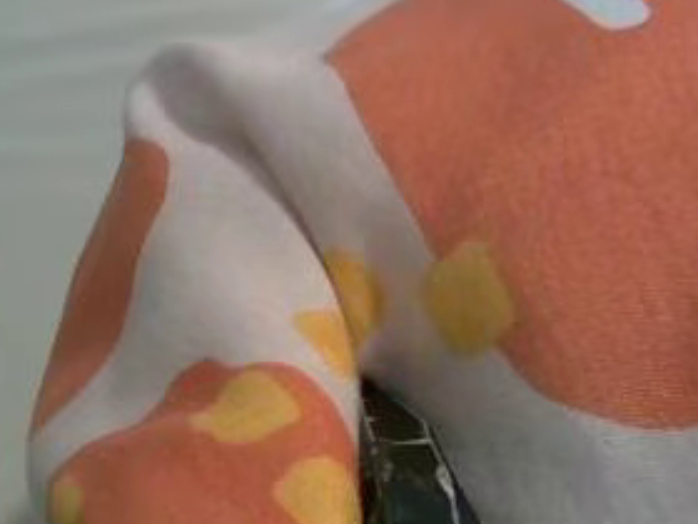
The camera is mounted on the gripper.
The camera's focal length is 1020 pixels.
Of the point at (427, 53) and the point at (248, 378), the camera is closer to the point at (248, 378).
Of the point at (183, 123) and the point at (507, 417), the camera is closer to the point at (507, 417).
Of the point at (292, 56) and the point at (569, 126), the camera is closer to the point at (569, 126).
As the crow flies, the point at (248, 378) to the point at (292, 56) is 2.0 inches.
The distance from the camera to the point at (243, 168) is 4.6 inches.
